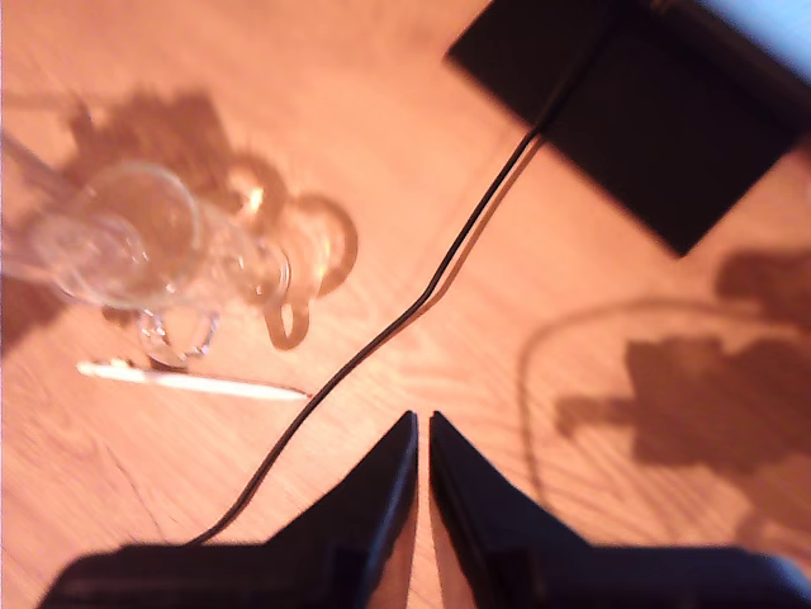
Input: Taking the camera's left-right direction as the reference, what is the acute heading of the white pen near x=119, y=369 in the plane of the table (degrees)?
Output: 8
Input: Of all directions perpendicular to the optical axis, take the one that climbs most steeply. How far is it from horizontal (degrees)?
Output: 11
